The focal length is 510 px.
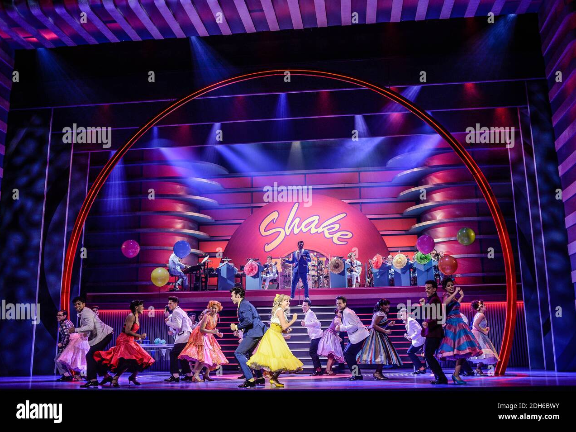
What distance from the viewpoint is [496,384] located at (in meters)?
6.95

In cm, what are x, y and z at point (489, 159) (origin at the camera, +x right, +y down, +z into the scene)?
(586, -163, 1491)

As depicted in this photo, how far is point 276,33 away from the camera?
37.4ft

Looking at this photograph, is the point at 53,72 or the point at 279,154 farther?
the point at 279,154

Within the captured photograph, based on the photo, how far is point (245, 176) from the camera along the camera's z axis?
18.0 meters

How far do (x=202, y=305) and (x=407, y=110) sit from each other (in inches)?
283

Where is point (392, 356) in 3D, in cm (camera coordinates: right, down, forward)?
(190, 257, 936)

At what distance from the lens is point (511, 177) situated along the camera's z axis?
39.6 ft

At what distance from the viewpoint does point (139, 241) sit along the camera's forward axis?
16.1 m

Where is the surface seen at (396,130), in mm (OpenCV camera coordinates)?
(2704, -2127, 12806)

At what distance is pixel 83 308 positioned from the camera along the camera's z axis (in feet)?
27.4

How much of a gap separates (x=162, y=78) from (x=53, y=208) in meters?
4.36

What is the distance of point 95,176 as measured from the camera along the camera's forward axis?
51.3ft

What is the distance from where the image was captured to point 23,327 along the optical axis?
462 inches

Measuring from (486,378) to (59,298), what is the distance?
375 inches

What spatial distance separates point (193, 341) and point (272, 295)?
472cm

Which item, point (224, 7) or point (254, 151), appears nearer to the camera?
point (224, 7)

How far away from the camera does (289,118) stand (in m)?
11.9

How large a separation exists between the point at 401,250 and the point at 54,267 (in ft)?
35.8

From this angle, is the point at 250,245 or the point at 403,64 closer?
the point at 403,64

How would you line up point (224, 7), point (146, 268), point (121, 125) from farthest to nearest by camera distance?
1. point (146, 268)
2. point (121, 125)
3. point (224, 7)

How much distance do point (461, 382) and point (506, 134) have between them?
7297mm

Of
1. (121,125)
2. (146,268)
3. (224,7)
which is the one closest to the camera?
(224,7)
